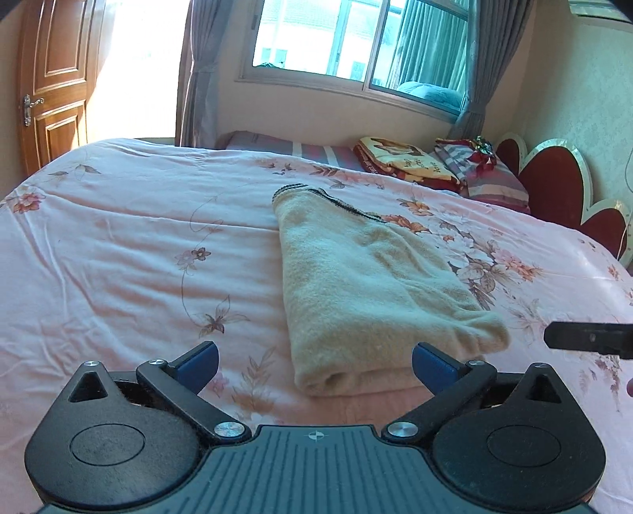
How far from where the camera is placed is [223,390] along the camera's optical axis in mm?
211

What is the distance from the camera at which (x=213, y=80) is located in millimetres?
1490

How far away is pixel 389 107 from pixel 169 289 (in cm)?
202.2

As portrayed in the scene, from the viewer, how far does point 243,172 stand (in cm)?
53.0

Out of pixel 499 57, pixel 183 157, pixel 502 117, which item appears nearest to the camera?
pixel 183 157

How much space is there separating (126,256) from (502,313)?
48.5 centimetres

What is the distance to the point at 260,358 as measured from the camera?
24.3cm

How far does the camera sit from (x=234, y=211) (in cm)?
41.7

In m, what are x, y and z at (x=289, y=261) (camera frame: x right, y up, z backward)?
(-0.028, 0.012, -0.300)

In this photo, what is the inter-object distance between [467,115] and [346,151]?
981 mm

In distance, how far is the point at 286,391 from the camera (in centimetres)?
22.3

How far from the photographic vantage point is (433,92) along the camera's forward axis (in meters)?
2.01

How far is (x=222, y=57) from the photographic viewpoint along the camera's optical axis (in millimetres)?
1460

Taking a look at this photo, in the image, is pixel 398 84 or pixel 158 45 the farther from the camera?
pixel 398 84

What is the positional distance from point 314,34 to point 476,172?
1434 millimetres

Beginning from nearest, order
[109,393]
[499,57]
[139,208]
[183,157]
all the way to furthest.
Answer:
[109,393]
[139,208]
[183,157]
[499,57]

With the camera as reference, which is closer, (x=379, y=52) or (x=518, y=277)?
(x=518, y=277)

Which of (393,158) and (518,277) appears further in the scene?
(393,158)

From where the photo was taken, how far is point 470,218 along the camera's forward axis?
586 millimetres

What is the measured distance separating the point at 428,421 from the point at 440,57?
10.064 feet

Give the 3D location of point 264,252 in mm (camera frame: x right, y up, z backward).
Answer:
(-63, 26, -355)

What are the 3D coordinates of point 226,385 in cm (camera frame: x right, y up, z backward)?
(-7.1, -8.9, -21.5)

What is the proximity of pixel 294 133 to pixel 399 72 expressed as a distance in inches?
52.19
